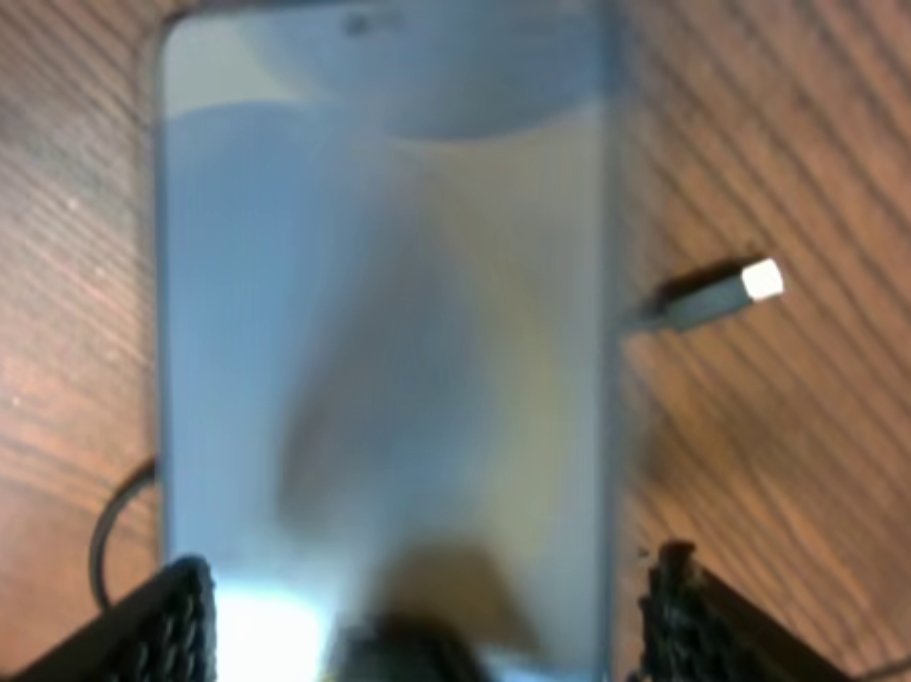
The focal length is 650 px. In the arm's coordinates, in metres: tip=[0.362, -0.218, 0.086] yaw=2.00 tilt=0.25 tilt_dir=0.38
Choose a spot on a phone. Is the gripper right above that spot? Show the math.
Phone: pixel (392, 289)
Where the gripper would land: (416, 263)
Error right in the picture ≈ -0.007 m
Error up in the picture ≈ -0.008 m
Picture right, in the arm's axes = (cos(yaw), sin(yaw)) = (cos(2.00), sin(2.00)) = (-0.416, 0.909)
Picture up, in the arm's axes = (-sin(yaw), cos(yaw)) = (-0.909, -0.416)
Move = error right × picture right + error up × picture up = -0.007 × (-0.416, 0.909) + (-0.008) × (-0.909, -0.416) = (0.010, -0.003) m
Target = tip + move = (0.362, -0.218) + (0.010, -0.003) = (0.372, -0.221) m
Length of the move = √(0.010² + (-0.003)²) = 0.010 m
Lined up (within 0.02 m)? 0.010 < 0.02, so yes
